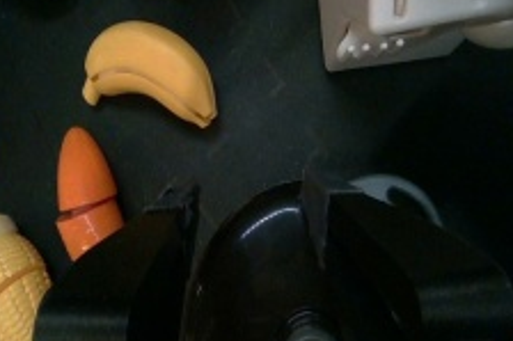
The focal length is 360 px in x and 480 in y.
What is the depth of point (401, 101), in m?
0.207
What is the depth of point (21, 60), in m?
0.255
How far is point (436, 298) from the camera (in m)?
0.071
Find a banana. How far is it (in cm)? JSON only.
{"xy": [150, 60], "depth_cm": 20.7}
